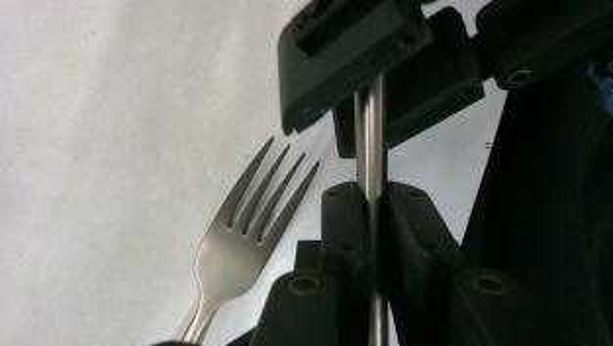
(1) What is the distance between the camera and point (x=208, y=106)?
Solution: 151 mm
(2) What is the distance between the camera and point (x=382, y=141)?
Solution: 91 mm
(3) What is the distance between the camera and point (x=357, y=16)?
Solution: 75 mm
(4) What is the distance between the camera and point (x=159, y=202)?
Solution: 150 mm
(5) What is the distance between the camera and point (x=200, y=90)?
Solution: 151 mm
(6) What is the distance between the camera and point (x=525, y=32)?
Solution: 98 mm
